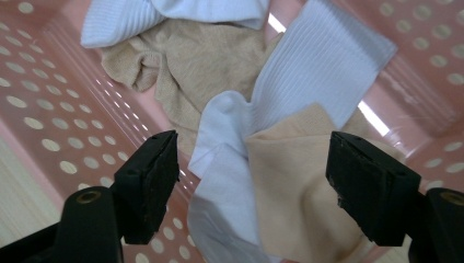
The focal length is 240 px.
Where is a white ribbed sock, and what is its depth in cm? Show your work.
Location: (119, 19)
Endpoints: (83, 24), (154, 24)
Span in the image = 154 − 83 = 71 px
Actual span ≈ 5.4 cm
Depth = focal length × actual span / span in the image = 240 × 5.4 / 71 = 18.3 cm
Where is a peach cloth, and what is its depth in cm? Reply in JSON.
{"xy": [310, 232], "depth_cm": 15.0}
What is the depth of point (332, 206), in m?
0.143
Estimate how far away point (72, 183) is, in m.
0.115
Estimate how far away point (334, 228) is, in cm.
14.1
